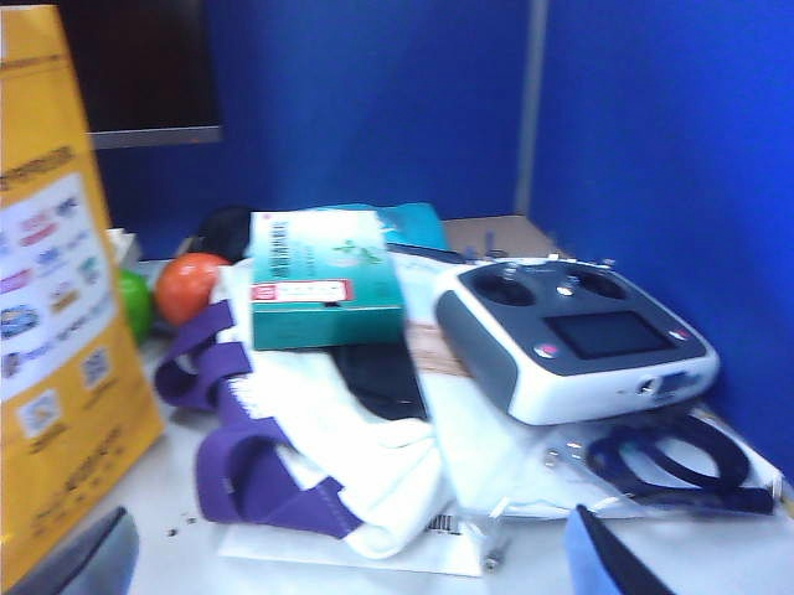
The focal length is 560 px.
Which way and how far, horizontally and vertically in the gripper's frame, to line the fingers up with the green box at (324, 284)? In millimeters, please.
Move the gripper 54mm left and 123mm down.
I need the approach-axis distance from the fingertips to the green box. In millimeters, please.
It's 285mm.
